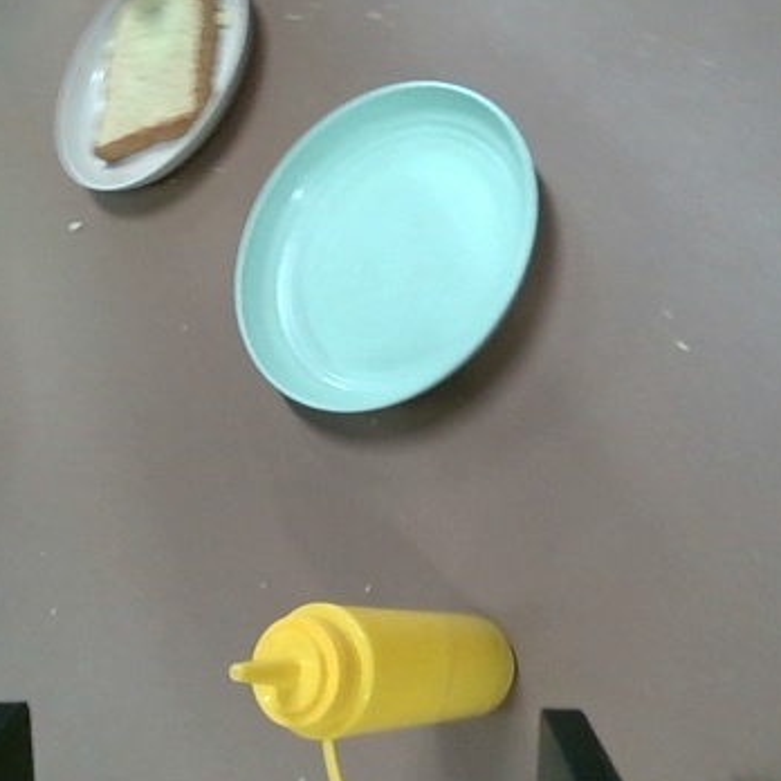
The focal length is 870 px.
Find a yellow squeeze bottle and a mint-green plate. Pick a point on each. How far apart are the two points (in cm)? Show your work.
Yellow squeeze bottle: at (333, 672), depth ≈ 29.7 cm
Mint-green plate: at (387, 241), depth ≈ 51.5 cm
Difference in the image plane ≈ 19.2 cm
Depth difference = 51.5 - 29.7 = 21.8 cm
Distance = √(difference in the image plane² + depth difference²) = √(19.2² + 21.8²) = 29.0 cm
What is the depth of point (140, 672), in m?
0.544
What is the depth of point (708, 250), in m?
0.409
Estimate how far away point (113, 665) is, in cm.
55.8
